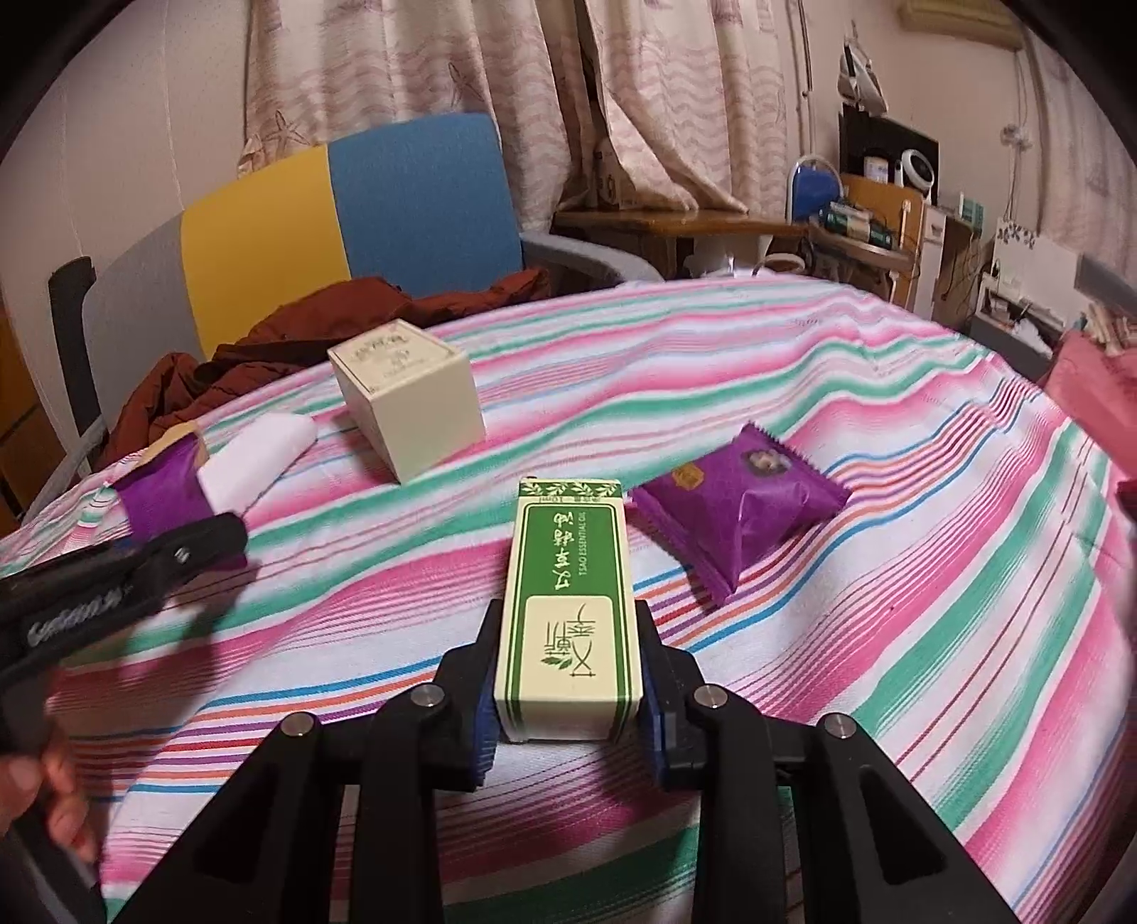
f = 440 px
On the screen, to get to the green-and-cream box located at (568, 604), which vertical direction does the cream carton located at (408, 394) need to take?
down
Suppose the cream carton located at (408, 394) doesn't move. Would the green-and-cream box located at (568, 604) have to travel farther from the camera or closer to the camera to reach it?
farther
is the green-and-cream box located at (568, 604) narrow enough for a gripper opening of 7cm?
yes
